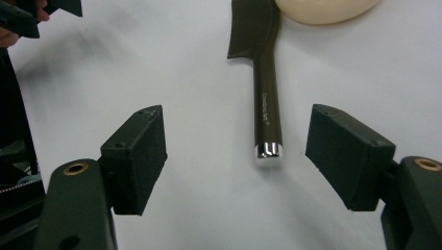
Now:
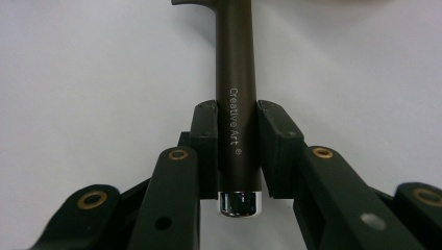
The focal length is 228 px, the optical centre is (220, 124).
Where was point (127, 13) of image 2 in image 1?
[190, 58]
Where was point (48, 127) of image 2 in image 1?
hidden
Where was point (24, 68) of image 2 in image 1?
[128, 97]
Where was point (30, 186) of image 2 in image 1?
hidden
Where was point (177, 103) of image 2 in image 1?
[223, 103]
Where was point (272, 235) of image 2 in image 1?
[292, 174]
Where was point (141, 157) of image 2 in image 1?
[201, 137]
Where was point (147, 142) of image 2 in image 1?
[204, 127]
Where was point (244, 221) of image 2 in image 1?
[272, 167]
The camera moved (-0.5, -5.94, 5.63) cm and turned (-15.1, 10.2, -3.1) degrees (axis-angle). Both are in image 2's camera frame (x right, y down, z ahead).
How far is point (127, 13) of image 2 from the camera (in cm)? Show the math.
In image 1: (190, 58)
Lens distortion: small
With the camera's turn undone = (190, 58) rotated by (15.1, -10.2, 3.1) degrees = (146, -22)
Shift in y = -22 − 13 = -35 px
Pixels from centre = -22 − 124 = -146 px
Depth = (focal length × move down − pixels from centre × move ahead) ÷ shift = (228 × (-5.94) − (-146) × 5.63) ÷ (-35) = (-1354.32 − (-821.98)) ÷ (-35) = -532.34 ÷ (-35) = 15.2 cm
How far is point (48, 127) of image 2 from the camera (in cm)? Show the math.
In image 1: hidden, so can't triangulate
Depth ≈ 13.9 cm
